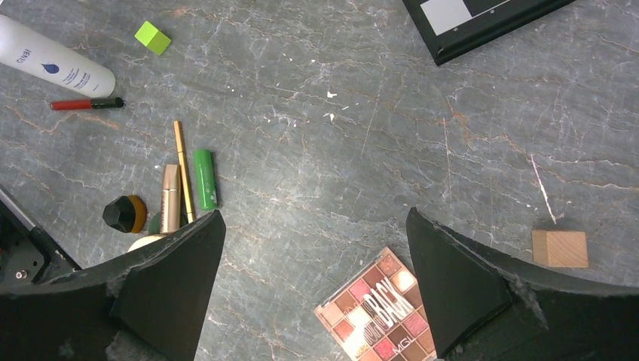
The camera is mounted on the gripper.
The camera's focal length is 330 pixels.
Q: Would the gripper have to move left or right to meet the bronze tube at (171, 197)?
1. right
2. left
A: 2
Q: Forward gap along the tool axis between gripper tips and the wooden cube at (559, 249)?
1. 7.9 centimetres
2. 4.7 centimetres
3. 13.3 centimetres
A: 2
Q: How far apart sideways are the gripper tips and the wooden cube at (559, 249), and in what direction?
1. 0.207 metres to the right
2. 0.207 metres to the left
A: 1
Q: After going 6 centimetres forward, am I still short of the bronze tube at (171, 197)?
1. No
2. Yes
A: 2
